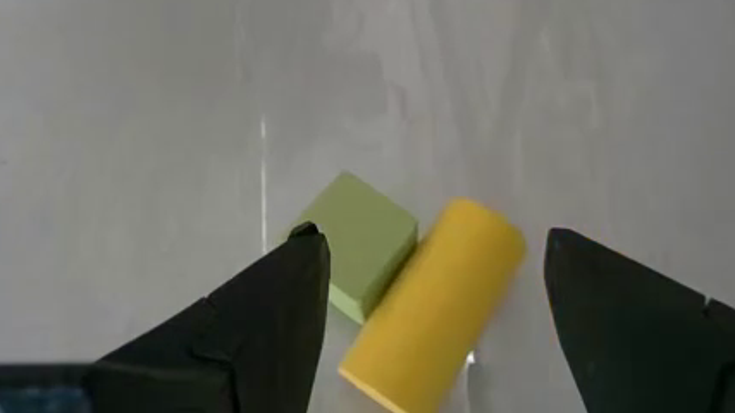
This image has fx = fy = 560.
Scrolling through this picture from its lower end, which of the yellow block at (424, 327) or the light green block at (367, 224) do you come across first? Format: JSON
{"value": "the yellow block"}
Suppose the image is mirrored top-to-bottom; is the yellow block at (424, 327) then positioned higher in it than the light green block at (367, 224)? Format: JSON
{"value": "yes"}
